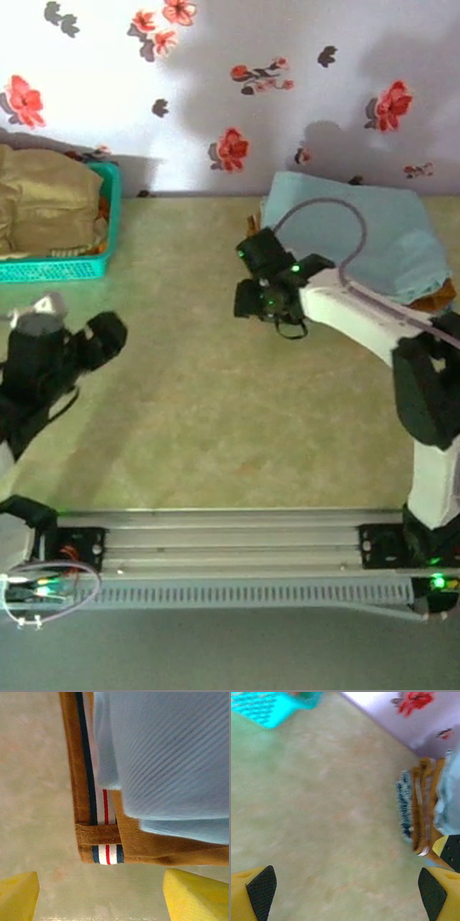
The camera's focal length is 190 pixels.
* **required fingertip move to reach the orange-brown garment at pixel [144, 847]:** 2.2 centimeters right; 1.3 centimeters up; 1.0 centimeters forward
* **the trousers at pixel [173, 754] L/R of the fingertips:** right
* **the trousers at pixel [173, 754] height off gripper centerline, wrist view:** 6.3 centimeters up
